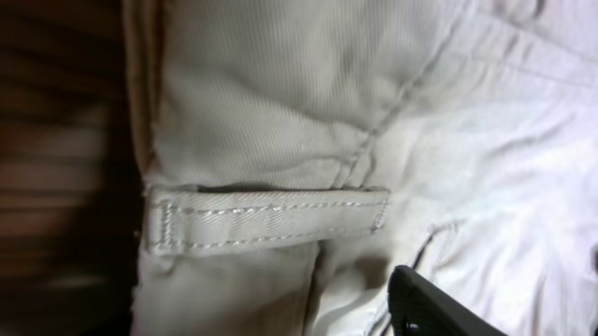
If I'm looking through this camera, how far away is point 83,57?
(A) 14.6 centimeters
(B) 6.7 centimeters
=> B
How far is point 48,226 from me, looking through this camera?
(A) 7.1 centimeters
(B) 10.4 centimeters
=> A
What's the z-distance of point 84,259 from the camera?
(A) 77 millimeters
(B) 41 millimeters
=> A
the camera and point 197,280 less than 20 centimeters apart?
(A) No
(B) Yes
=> B
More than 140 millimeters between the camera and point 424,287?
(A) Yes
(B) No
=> B
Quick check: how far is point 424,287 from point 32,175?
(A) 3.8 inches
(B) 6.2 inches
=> A
